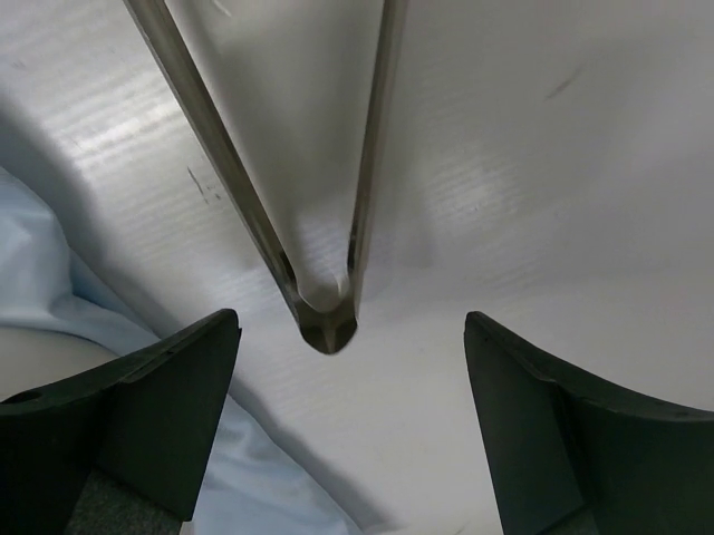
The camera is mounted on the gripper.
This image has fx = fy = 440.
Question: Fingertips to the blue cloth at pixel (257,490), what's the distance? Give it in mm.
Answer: approximately 122 mm

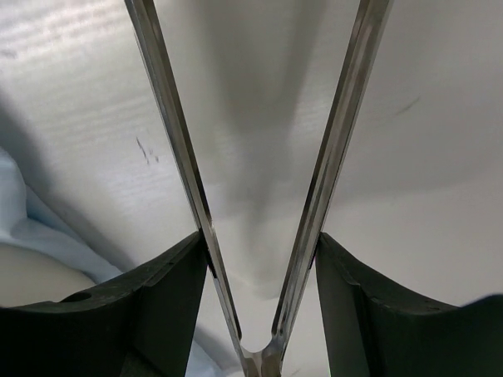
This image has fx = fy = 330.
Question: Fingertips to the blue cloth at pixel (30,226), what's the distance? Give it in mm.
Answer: approximately 106 mm

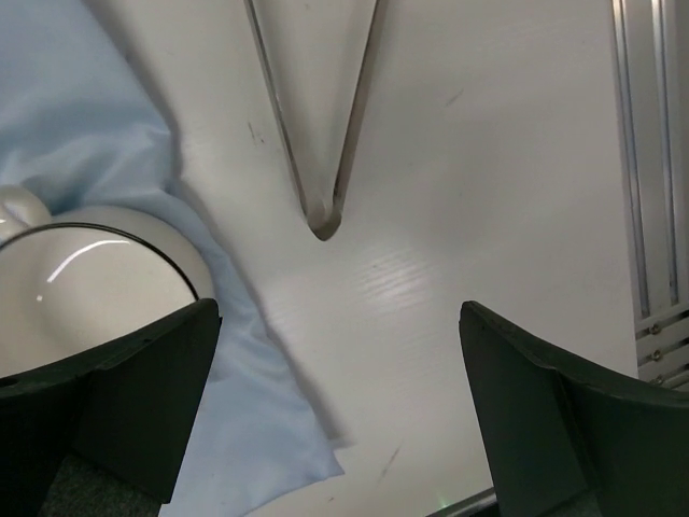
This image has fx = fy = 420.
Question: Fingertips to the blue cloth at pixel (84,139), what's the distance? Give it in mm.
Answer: approximately 162 mm

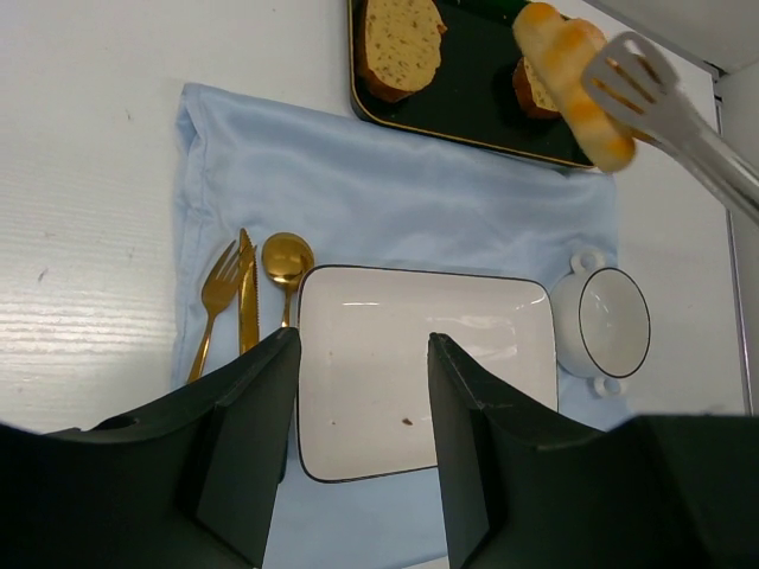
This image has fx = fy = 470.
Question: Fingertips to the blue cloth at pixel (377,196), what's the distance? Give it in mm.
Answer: approximately 261 mm

